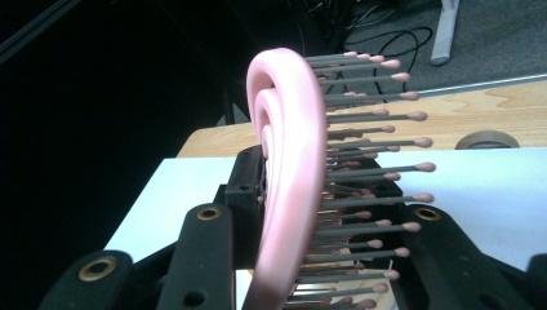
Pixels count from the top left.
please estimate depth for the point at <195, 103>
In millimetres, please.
Maybe 1389 millimetres.
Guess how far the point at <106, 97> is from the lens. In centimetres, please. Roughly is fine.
It's about 106 centimetres away.
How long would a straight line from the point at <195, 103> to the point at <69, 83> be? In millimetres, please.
My estimate is 532 millimetres.
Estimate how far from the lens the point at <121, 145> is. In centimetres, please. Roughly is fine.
Its depth is about 111 centimetres.
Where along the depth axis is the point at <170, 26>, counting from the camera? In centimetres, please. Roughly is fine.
120 centimetres, roughly.
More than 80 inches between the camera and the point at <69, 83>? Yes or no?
No
